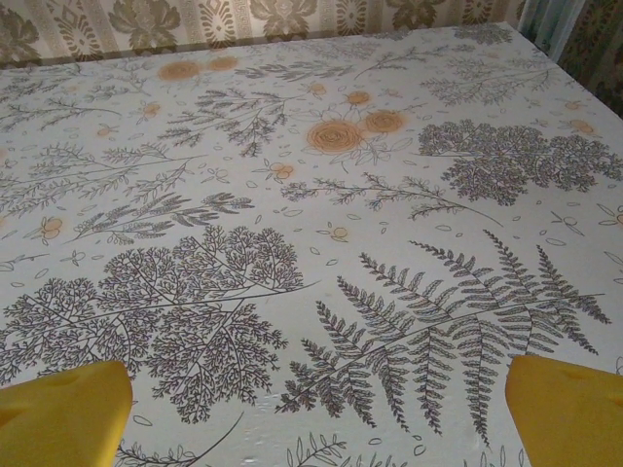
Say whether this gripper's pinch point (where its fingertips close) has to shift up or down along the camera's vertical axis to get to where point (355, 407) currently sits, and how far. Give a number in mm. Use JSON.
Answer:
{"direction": "down", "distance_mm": 36}

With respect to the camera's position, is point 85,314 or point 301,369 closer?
point 301,369

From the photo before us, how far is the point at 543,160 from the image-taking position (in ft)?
0.834

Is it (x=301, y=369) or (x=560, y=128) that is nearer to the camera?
(x=301, y=369)

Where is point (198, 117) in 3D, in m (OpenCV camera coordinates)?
(-0.093, -0.093, 0.302)

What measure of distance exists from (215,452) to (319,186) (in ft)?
0.516

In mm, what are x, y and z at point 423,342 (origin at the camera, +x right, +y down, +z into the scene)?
(50, 50, 173)

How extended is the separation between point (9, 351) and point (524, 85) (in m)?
0.394

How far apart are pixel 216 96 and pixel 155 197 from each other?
0.123 metres

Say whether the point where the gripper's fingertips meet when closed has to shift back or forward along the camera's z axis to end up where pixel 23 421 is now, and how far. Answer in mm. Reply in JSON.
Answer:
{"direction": "back", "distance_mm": 29}

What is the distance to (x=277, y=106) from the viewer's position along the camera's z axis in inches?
12.13

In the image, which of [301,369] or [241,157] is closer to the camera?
[301,369]

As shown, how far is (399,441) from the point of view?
14.7cm

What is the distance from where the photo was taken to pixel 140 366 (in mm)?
170

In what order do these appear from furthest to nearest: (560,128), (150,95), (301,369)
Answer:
(150,95) > (560,128) > (301,369)

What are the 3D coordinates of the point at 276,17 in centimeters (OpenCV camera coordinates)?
(-3.9, -22.7, 39.5)

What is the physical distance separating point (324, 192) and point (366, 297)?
8.0 centimetres

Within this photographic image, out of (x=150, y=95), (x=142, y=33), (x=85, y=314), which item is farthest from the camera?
(x=142, y=33)

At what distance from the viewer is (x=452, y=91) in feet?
1.033

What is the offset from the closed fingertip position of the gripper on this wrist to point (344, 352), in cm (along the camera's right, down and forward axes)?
(1.2, 1.8, 7.8)

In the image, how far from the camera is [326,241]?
214mm

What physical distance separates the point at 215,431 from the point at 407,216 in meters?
0.149

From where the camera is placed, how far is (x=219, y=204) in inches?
9.32

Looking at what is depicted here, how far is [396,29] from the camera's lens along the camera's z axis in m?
0.419

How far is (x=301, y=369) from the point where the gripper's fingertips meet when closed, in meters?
0.078

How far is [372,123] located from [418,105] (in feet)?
0.147

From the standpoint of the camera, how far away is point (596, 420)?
0.218 feet
